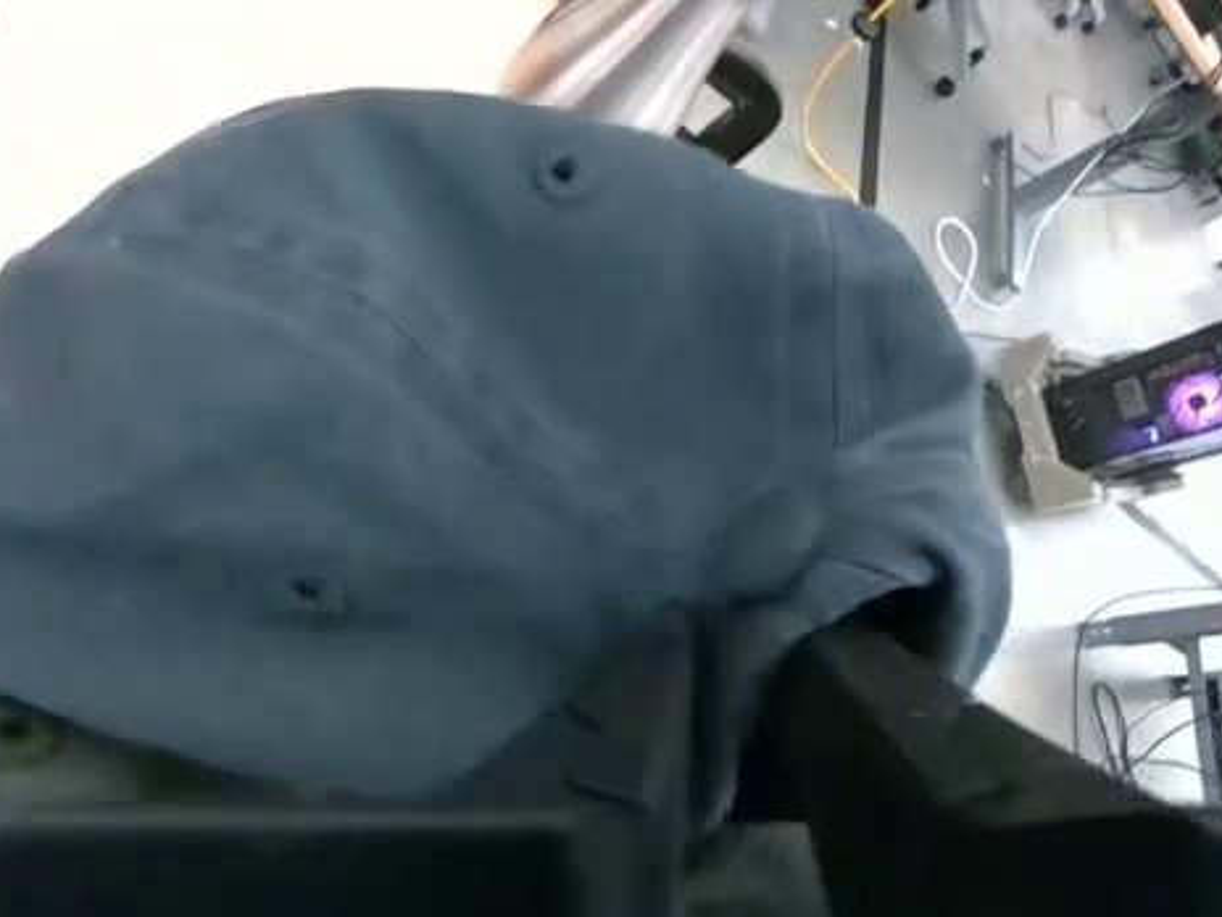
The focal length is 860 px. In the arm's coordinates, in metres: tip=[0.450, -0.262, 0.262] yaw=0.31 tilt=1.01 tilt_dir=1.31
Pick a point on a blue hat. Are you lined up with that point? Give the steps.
Blue hat: pixel (446, 380)
Going straight down, the gripper lands at: (727, 624)
Offset right in the image ≈ -0.035 m
Offset up in the image ≈ 0.030 m
Image right, in the arm's axes = (cos(yaw), sin(yaw)) = (cos(0.31), sin(0.31)) = (0.952, 0.305)
Image up, in the arm's axes = (-sin(yaw), cos(yaw)) = (-0.305, 0.952)
Move = offset right · image right + offset up · image up = -0.035 · (0.952, 0.305) + 0.030 · (-0.305, 0.952) = (-0.042, 0.018) m
Target = tip + move = (0.450, -0.262) + (-0.042, 0.018) = (0.408, -0.244) m
Length of the move = √((-0.042)² + 0.018²) = 0.046 m
Lined up (within 0.02 m)? 0.046 ≥ 0.02, so no
